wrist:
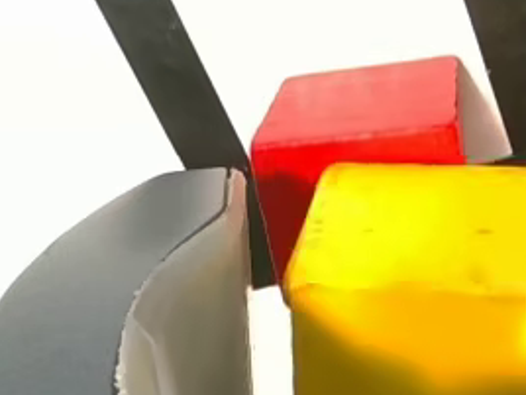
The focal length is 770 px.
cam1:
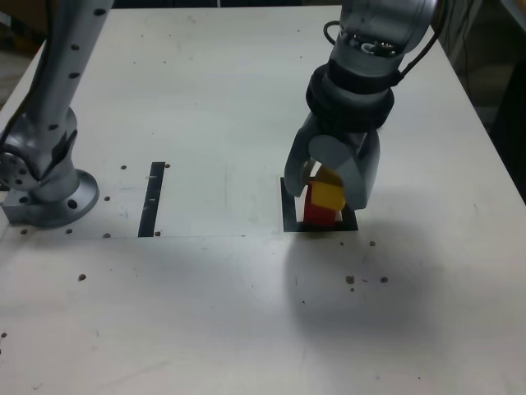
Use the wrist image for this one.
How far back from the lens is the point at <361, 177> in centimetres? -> Roughly 13.0 cm from the viewpoint.
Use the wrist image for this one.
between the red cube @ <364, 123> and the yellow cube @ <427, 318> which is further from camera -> The red cube is deeper.
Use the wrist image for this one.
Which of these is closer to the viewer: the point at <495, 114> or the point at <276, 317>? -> The point at <495, 114>, I think.
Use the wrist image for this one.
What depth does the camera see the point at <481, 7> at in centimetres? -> It's roughly 16.7 cm from the lens.
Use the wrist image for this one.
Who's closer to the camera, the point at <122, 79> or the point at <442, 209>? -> The point at <442, 209>.
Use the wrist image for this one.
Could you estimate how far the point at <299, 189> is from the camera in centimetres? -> Close to 14.9 cm.
